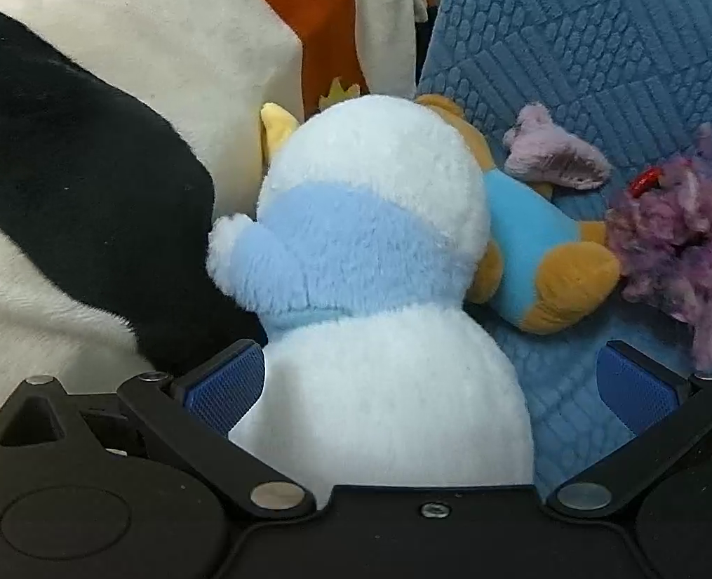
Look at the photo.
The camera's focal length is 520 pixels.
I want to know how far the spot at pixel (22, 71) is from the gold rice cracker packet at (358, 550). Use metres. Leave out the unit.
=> Not in frame
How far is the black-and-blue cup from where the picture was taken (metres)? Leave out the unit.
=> No black-and-blue cup in this image
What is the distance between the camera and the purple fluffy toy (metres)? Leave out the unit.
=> 0.272
